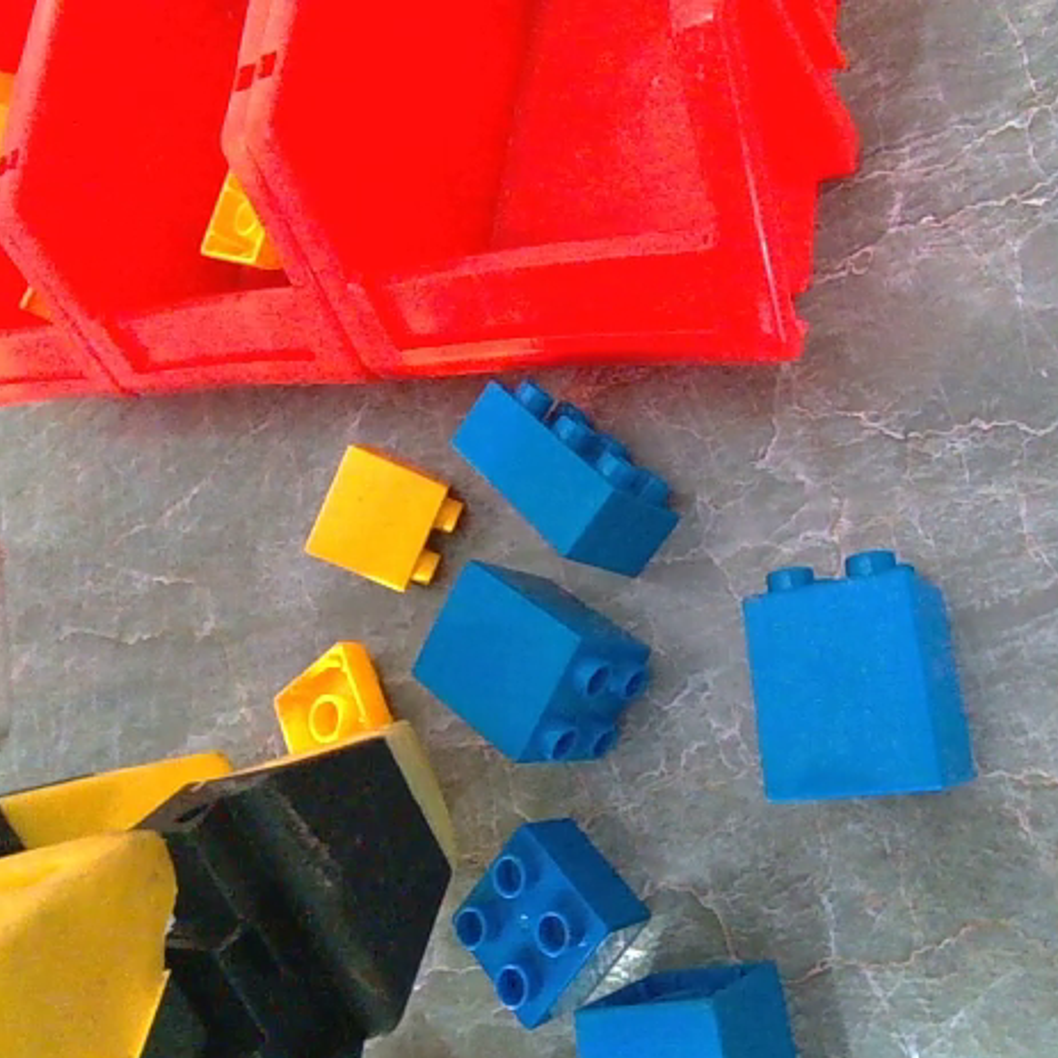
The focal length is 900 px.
Operator: open gripper how much for the four-stud blue brick at (547, 912)?
Robot: 3.5 cm
Operator: distance the red bins at (455, 186) and the four-stud blue brick at (547, 912)
Robot: 19.1 cm
Operator: distance from camera to the four-stud blue brick at (547, 912)?
Robot: 19.2 cm
Operator: please estimate depth for the red bins at (455, 186)
Robot: 24.9 cm
